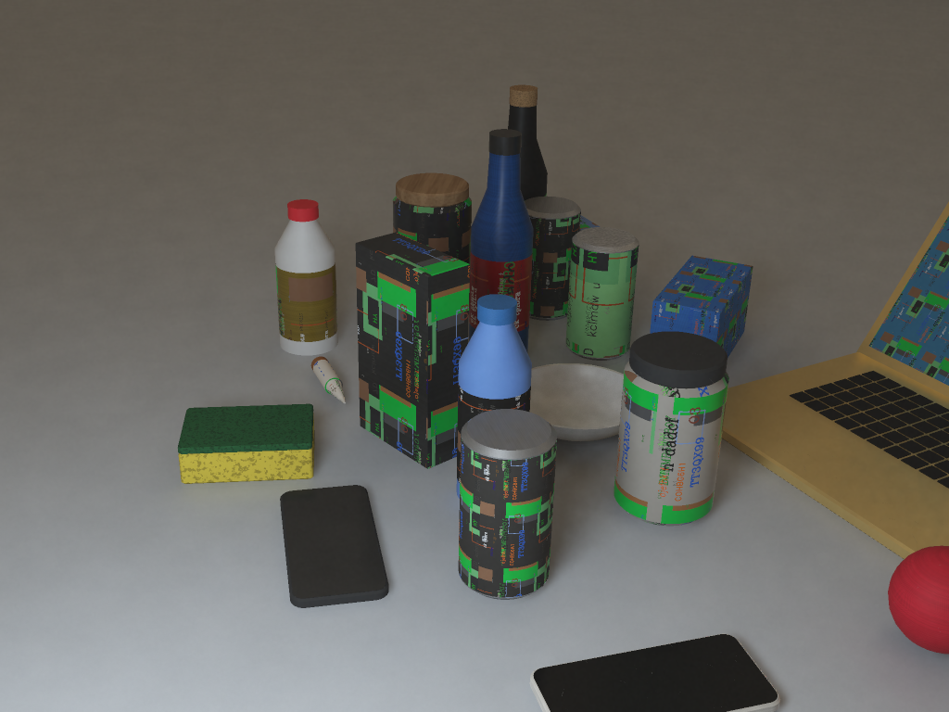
farther from lens, the box located at 411,344 or the bottle located at 502,235 ... the bottle
the point at 170,262 z-depth ... 1388 mm
the jar located at 671,427 z distance from camera ... 861 mm
the point at 400,175 compared to the can located at 601,293, nearer ... the can located at 601,293
